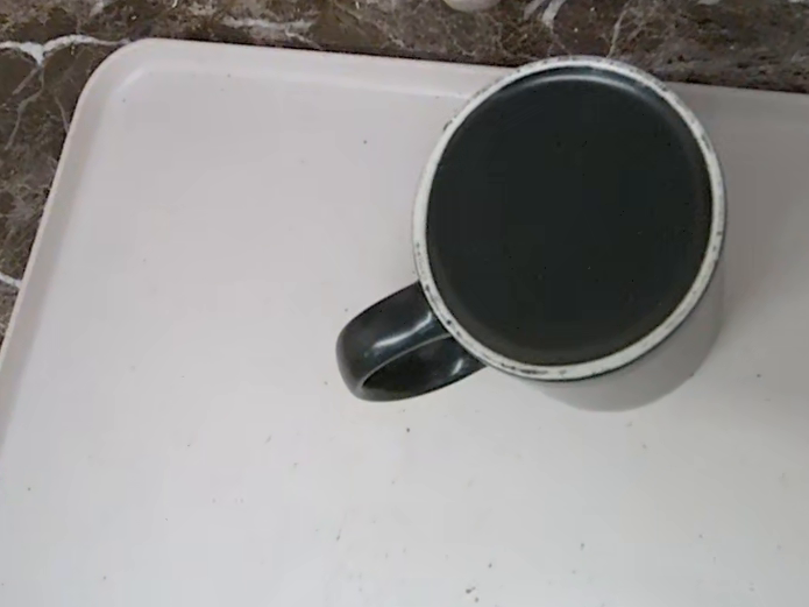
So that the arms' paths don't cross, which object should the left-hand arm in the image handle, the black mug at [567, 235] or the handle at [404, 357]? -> the handle
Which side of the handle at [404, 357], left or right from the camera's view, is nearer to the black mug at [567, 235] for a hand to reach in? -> right
